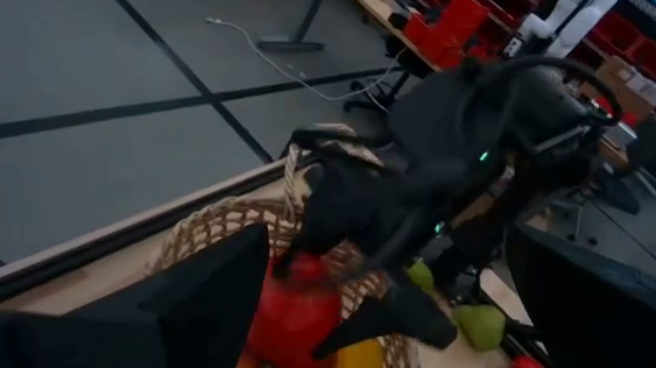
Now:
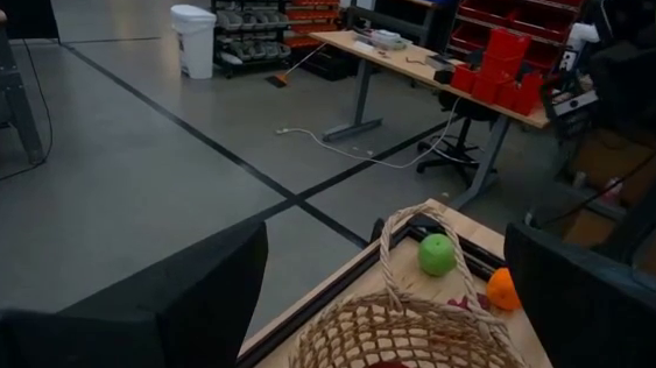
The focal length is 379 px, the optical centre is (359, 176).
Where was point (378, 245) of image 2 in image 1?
[284, 162]
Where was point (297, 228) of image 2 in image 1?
[205, 128]
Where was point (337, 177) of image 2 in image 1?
[262, 89]
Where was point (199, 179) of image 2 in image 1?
[102, 43]
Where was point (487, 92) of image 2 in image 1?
[433, 51]
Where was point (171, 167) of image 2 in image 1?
[68, 17]
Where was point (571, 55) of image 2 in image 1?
[517, 42]
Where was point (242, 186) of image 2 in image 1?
[154, 67]
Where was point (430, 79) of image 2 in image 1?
[384, 19]
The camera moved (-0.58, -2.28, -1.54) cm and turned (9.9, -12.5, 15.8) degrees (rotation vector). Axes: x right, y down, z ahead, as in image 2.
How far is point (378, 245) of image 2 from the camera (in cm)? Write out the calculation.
Match in image 1: (284, 162)
Lens distortion: small
With the camera's turn undone = (284, 162) rotated by (-9.9, 12.5, -15.8) degrees = (374, 236)
Disparity in y = 236 - 245 = -9 px, too small to triangulate
Depth ≈ 80.5 cm
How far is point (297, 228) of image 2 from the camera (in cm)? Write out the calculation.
Match in image 1: (205, 128)
Lens distortion: small
With the camera's turn undone = (205, 128) rotated by (-9.9, 12.5, -15.8) degrees = (296, 224)
Disparity in y = 224 - 228 = -4 px, too small to triangulate
Depth ≈ 215.5 cm
